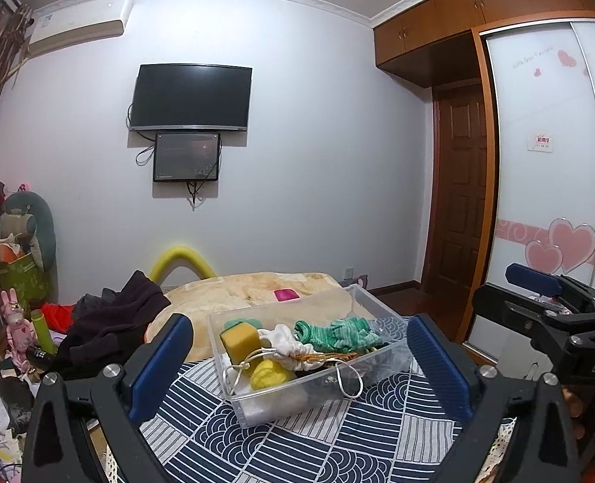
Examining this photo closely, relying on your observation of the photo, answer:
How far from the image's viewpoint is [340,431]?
0.238 m

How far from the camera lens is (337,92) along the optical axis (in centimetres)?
167.8

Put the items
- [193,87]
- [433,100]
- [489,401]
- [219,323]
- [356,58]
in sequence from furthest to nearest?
1. [433,100]
2. [356,58]
3. [193,87]
4. [219,323]
5. [489,401]

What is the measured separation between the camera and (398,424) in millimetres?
239

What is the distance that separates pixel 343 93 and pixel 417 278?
1836mm

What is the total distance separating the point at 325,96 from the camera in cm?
164.9

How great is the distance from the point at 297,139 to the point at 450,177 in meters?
1.370

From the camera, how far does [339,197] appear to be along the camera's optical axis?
1.870 metres

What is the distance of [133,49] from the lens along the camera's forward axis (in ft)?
3.434

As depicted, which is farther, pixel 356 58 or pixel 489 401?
pixel 356 58

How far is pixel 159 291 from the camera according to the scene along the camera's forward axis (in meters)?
0.812

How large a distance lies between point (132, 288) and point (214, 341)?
0.674 metres

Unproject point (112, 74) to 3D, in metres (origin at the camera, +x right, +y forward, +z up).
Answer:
(-1.149, 1.041, 1.037)

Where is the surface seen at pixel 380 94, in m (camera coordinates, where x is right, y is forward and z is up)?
(0.686, 1.825, 1.225)

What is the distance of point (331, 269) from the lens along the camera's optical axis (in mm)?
1982

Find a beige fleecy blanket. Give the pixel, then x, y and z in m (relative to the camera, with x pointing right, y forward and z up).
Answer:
(258,291), at (-0.138, 0.905, -0.176)

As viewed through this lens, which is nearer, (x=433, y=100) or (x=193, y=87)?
(x=193, y=87)

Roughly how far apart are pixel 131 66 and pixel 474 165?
2.582 metres

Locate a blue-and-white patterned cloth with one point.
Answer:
(313, 446)
